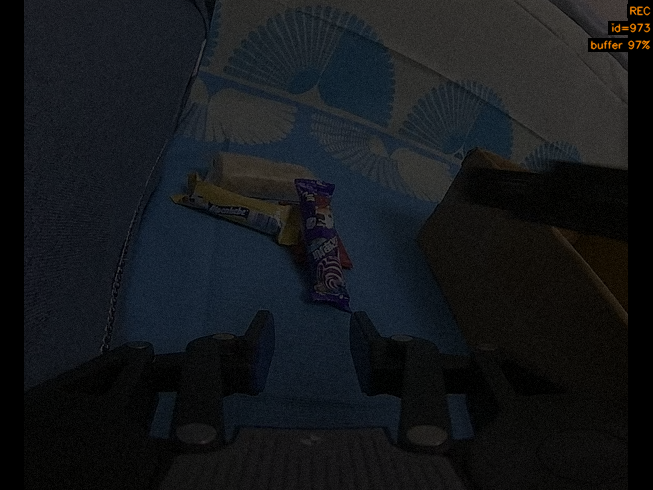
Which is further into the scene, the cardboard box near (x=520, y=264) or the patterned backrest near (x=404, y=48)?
The patterned backrest is further away.

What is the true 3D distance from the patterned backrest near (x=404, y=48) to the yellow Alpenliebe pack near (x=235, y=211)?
Around 17.2 inches, point to point.

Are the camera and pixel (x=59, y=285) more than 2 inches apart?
Yes.

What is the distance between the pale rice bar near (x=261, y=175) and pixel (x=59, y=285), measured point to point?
The distance is about 11.3 inches.

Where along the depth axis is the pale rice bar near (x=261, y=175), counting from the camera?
Roughly 14.7 inches from the viewpoint.

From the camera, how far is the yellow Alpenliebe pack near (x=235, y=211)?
Close to 13.1 inches.

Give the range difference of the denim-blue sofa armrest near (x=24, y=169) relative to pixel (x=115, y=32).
That's about -3.9 inches.

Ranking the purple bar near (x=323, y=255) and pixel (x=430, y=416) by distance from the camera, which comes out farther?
The purple bar near (x=323, y=255) is farther.

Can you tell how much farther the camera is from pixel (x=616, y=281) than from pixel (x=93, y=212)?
It's 12.1 inches deeper.

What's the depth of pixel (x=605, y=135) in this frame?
About 30.6 inches.

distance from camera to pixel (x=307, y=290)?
The depth is 12.3 inches.

